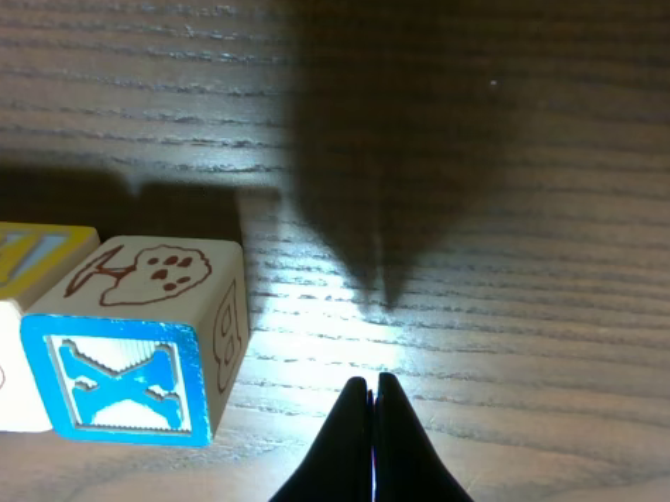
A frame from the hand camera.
### Would the centre of the photo get closer to the red-brown drawing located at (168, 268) if the red-brown drawing were nudged slightly rightward?
yes

### Which edge of the photo, right or left, is the red-brown drawing nearer to?
left

